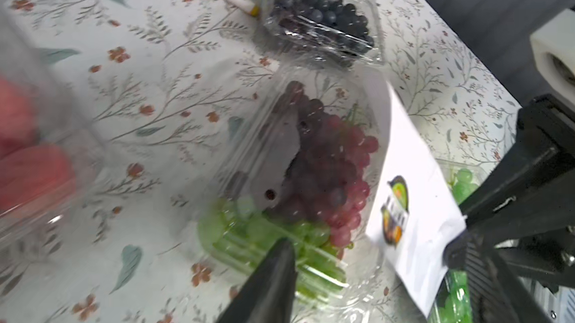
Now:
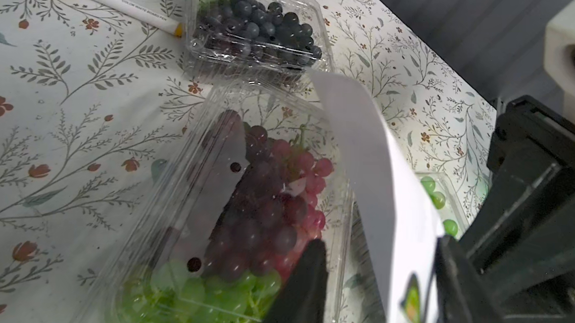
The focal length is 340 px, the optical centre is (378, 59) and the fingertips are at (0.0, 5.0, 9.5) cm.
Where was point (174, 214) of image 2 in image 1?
[249, 163]
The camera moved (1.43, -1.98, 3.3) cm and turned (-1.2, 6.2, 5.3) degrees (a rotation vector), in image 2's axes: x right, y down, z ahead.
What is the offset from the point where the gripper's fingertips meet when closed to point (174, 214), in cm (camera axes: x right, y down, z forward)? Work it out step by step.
Same point in image 1: (249, 163)
Lens distortion: small
Corrected for the turn = (249, 163) rotated by (1.2, -6.2, -5.3) degrees = (217, 174)
Parallax in x = 217 - 174 = 43 px
Pixels from centre = 217 - 378 = -161 px
Depth = (focal length × move right - pixels from centre × move ahead) / parallax = (340 × 1.43 - (-161) × 3.3) / 43 = (486.2 - (-531.3)) / 43 = 1017.5 / 43 = 23.7 cm
Right of the camera ≈ -14.3 cm
Down from the camera ≈ 10.1 cm
From the fingertips = (right, down, depth) - fingertips = (-14.3, 10.1, 23.7) - (0.0, 5.0, 9.5) = (-14.3, 5.1, 14.2) cm
Is that point where the fingertips would close? no
